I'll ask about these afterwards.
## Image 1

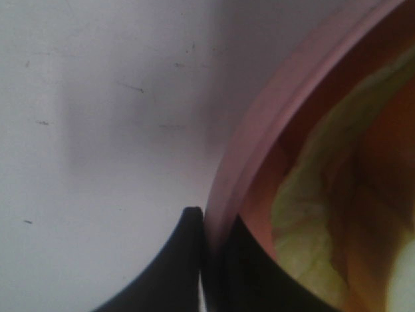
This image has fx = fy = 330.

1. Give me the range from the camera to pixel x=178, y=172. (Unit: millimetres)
170
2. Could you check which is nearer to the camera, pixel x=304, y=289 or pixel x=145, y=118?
pixel x=304, y=289
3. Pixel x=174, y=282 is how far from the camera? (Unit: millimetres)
73
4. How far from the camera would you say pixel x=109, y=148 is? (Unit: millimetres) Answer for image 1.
157
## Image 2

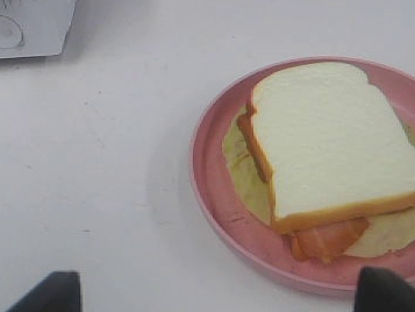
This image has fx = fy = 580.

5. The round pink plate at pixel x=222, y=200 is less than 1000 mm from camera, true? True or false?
true
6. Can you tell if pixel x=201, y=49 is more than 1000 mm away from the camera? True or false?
false
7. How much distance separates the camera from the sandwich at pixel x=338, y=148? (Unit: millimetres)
389
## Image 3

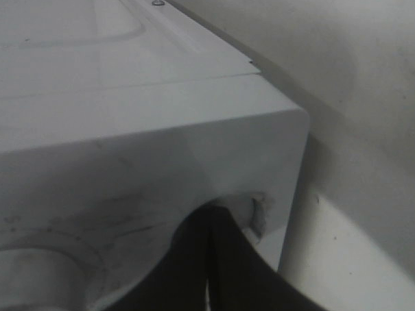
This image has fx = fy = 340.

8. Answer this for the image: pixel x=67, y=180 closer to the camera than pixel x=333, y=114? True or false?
true
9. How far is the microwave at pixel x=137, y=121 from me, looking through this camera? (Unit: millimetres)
94
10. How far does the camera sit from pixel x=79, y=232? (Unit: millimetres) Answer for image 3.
96
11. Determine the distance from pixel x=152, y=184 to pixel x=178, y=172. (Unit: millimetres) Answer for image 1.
15
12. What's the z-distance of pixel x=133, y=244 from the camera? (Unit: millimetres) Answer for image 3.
106
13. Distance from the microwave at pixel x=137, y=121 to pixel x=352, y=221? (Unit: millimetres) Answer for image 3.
83
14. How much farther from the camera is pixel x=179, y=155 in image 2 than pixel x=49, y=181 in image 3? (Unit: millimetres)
375
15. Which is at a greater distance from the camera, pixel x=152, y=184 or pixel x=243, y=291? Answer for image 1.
pixel x=152, y=184
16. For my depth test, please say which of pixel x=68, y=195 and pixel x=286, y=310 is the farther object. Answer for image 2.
pixel x=68, y=195
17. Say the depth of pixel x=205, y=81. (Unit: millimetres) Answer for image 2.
514
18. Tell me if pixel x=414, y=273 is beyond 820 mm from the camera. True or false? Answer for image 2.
false
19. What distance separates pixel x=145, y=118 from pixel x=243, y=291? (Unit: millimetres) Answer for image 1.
103
